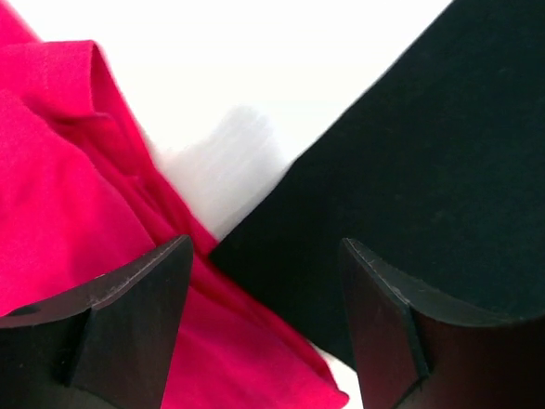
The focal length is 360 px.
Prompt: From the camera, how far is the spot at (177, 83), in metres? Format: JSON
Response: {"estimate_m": 0.149}

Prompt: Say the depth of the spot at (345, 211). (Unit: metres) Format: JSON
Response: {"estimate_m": 0.168}

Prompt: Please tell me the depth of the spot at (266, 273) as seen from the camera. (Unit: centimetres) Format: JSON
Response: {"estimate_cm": 17.1}

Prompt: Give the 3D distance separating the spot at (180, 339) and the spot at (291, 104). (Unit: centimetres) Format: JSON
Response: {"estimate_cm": 10.7}

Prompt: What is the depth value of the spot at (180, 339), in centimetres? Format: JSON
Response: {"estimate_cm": 14.5}

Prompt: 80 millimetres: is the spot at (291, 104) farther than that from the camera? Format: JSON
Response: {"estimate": true}

